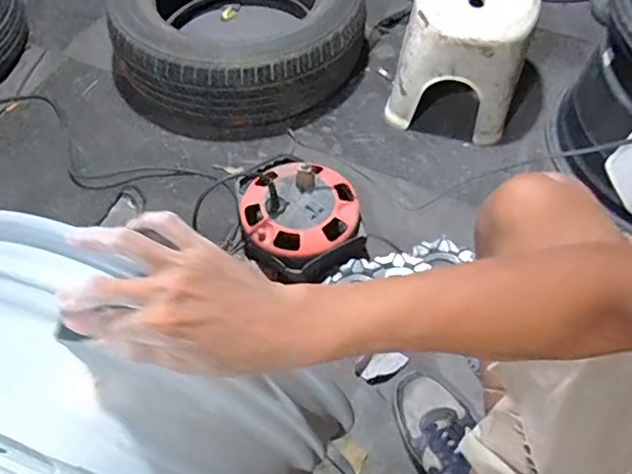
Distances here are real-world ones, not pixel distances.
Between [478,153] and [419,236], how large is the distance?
236 mm

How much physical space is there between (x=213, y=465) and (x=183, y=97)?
0.758 metres

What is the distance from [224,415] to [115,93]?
0.914m

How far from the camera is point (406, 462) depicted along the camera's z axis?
0.732 m

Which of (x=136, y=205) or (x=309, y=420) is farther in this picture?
(x=136, y=205)

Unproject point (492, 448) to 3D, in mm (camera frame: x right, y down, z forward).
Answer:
(184, 222, 544)

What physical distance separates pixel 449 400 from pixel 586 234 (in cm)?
38.1

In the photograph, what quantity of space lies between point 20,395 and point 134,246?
0.144 meters

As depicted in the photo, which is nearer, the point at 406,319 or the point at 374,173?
the point at 406,319

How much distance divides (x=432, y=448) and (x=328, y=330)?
1.424 ft

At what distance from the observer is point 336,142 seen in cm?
105.3

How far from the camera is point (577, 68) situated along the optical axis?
1.148 metres

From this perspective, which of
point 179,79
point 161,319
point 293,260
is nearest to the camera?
point 161,319

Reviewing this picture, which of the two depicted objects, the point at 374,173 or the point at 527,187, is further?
the point at 374,173

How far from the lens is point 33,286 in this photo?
0.388m

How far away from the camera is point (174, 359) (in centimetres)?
34.7

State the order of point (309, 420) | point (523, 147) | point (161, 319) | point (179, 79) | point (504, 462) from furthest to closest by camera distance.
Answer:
point (523, 147)
point (179, 79)
point (504, 462)
point (309, 420)
point (161, 319)

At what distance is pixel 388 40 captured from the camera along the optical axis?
1.158 m

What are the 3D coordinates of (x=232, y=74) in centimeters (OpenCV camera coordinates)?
(-15.2, -29.3, 94.2)

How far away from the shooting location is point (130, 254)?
1.096 ft

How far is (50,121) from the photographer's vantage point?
3.469ft

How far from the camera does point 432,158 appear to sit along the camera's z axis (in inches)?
40.65

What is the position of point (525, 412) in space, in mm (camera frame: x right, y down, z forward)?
(198, 167, 495)
